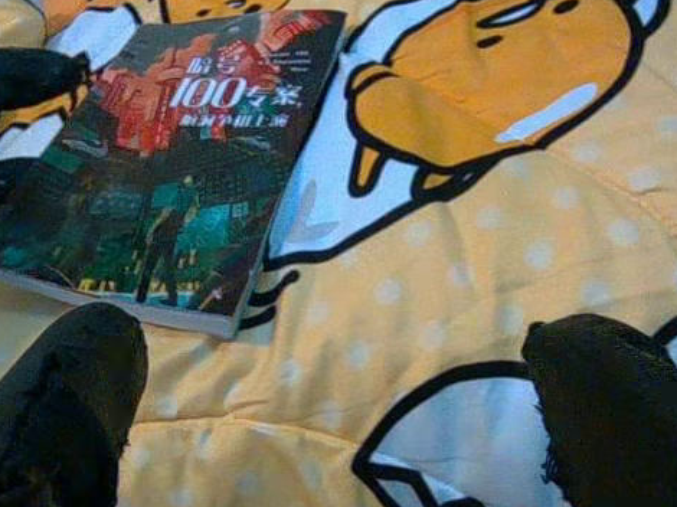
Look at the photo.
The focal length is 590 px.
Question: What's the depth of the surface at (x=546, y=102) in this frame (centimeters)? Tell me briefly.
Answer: The camera is separated from the surface at (x=546, y=102) by 27.7 centimeters.

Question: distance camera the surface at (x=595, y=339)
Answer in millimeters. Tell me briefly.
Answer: The distance from the camera to the surface at (x=595, y=339) is 88 millimeters.

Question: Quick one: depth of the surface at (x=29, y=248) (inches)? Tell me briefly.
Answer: The camera sees the surface at (x=29, y=248) at a depth of 10.9 inches.

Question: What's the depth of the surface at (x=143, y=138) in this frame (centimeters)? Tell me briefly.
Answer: The surface at (x=143, y=138) sits 31.6 centimeters from the camera.

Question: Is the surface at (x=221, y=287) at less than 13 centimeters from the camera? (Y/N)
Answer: N

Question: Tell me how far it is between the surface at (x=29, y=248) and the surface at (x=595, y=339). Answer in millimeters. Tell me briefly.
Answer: The surface at (x=29, y=248) and the surface at (x=595, y=339) sit about 267 millimeters from each other.

